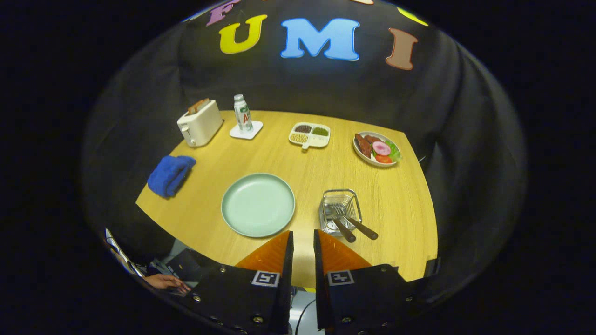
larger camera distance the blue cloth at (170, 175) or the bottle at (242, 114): The bottle
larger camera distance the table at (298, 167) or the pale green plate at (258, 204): The table
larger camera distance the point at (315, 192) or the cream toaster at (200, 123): The cream toaster at (200, 123)
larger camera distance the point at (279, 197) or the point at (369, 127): The point at (369, 127)
